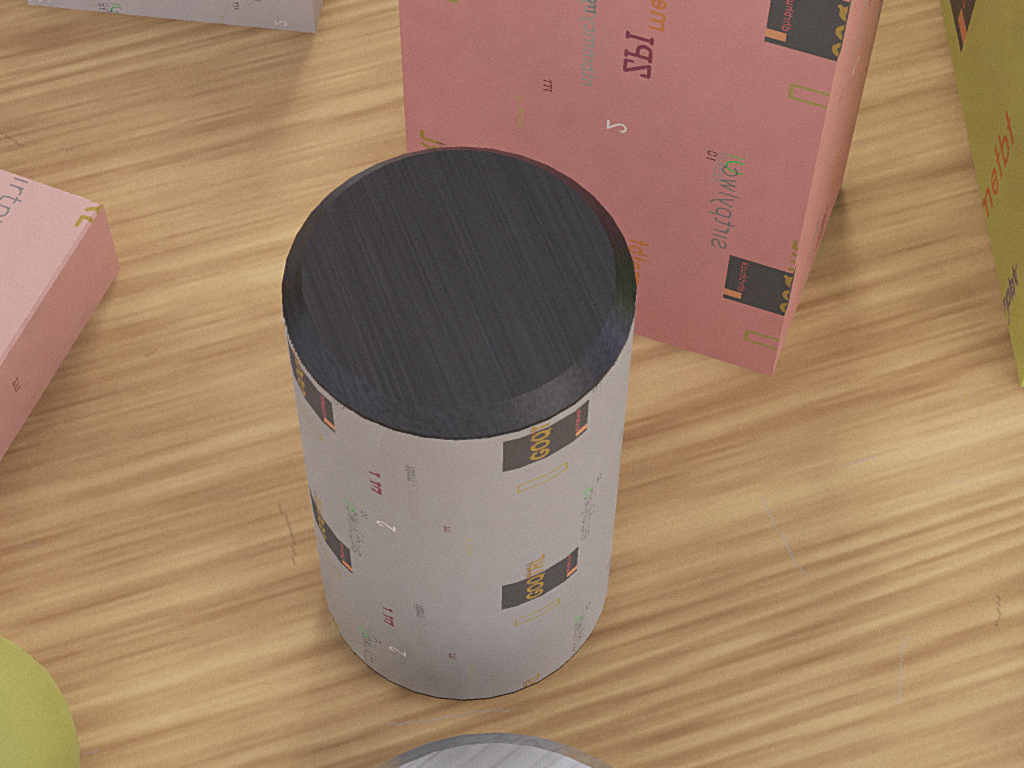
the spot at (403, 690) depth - 47 cm
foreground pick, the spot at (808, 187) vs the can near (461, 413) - the can near (461, 413)
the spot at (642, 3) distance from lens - 43 cm
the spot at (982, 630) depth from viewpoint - 48 cm
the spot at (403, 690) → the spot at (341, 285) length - 12 cm
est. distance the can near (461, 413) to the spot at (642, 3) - 11 cm
